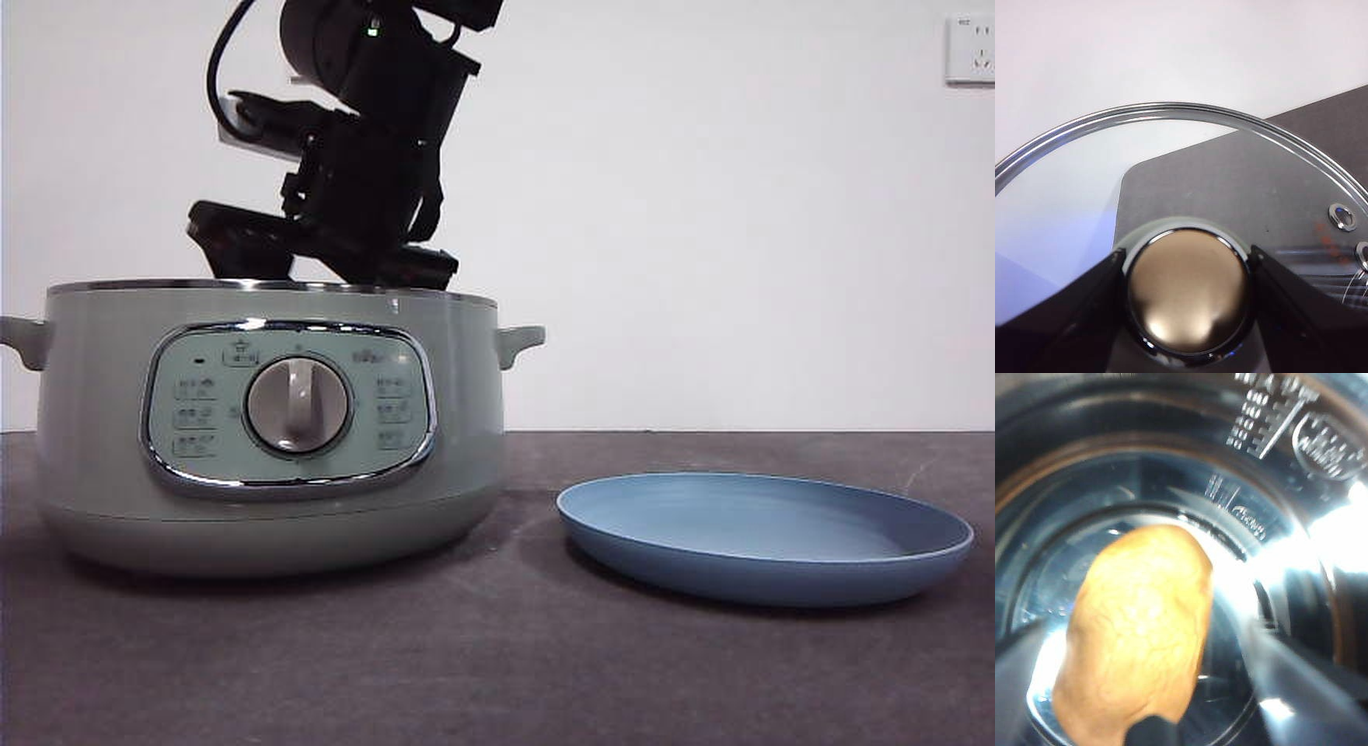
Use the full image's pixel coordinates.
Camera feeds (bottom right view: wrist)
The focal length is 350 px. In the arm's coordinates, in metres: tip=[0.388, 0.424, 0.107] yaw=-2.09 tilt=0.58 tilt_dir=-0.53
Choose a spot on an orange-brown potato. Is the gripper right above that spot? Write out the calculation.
Orange-brown potato: pixel (1142, 614)
Where the gripper would land: (1147, 625)
Gap right in the picture ≈ -0.001 m
Gap up in the picture ≈ 0.003 m
Picture right, in the arm's axes = (cos(yaw), sin(yaw)) = (cos(-2.09), sin(-2.09)) = (-0.496, -0.868)
Picture up, in the arm's axes = (-sin(yaw), cos(yaw)) = (0.868, -0.496)
Move = gap right × picture right + gap up × picture up = -0.001 × (-0.496, -0.868) + 0.003 × (0.868, -0.496) = (0.003, -0.001) m
Goal = tip + move = (0.388, 0.424) + (0.003, -0.001) = (0.391, 0.423) m
Length of the move = √(0.003² + (-0.001)²) = 0.003 m
Lined up (within 0.02 m)? 0.003 < 0.02, so yes
